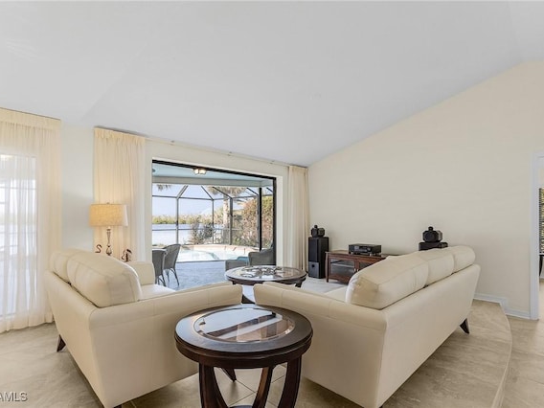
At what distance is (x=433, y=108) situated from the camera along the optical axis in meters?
4.64

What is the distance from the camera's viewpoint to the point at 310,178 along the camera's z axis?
631 cm

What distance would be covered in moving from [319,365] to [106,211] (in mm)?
2670

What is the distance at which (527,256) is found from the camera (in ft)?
12.5

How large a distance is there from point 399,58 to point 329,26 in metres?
1.03

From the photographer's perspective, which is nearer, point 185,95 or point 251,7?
point 251,7

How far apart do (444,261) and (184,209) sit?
4036mm

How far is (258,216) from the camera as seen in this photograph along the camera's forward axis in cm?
609

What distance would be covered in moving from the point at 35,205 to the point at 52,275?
1.17 meters

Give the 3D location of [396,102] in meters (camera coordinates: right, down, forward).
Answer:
(1.73, -1.41, 4.29)

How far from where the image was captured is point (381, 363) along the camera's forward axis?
159 centimetres

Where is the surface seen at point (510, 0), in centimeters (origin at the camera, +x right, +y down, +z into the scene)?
(207, -177, 271)

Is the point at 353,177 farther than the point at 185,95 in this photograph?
Yes

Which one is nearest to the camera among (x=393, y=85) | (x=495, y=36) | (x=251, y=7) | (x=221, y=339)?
(x=221, y=339)

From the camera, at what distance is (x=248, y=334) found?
1.55 m

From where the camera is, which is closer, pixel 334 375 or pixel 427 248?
pixel 334 375

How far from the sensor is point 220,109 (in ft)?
12.0

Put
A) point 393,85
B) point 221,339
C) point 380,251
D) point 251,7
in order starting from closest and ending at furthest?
1. point 221,339
2. point 251,7
3. point 393,85
4. point 380,251

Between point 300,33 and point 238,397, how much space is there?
288 centimetres

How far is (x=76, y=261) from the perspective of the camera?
6.65ft

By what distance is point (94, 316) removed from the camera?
5.05 feet

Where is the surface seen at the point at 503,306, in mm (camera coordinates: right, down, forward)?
(2935, 1307, 3957)

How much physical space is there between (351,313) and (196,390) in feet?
3.92
